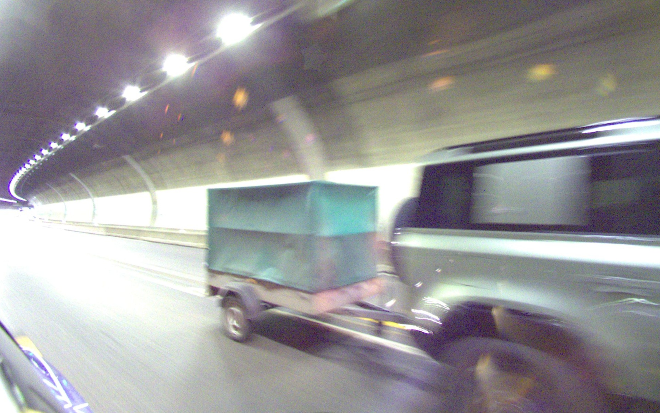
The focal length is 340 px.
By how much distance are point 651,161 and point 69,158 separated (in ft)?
147

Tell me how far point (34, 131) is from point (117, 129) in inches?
420

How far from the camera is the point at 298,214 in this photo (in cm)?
310

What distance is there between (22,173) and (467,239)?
72.2 m

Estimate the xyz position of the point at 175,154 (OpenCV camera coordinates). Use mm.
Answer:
(-10197, -3389, 23444)

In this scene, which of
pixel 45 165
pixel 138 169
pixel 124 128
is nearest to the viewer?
pixel 124 128

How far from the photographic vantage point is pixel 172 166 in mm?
25110

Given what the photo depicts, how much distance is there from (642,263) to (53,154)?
1815 inches

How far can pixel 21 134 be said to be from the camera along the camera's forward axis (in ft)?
97.8

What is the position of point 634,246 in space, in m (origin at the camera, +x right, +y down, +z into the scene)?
(1.42, 0.18, 1.57)

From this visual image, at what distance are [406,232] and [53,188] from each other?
70182mm

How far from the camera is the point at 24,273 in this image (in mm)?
8246

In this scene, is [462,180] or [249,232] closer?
[462,180]

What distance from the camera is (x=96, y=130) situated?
25.5 m

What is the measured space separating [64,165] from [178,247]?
119 ft

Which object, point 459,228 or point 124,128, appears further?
point 124,128

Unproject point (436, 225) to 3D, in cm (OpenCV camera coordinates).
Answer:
(71, 13, 219)

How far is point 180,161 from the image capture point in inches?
941

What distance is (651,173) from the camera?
154 centimetres

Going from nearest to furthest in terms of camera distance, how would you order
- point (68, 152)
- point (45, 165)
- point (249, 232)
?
point (249, 232)
point (68, 152)
point (45, 165)

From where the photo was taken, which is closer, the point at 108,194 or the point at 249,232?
the point at 249,232

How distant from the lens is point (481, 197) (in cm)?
208

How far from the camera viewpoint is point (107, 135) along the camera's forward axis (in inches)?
1016
